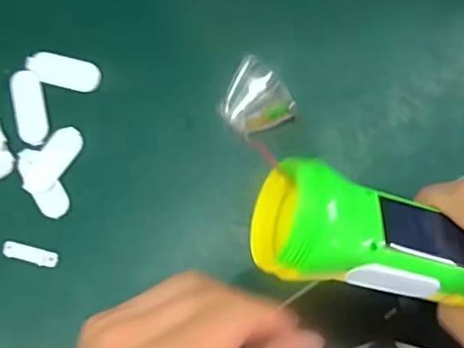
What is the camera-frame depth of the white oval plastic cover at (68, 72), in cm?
37.7
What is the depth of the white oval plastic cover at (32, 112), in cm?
37.7
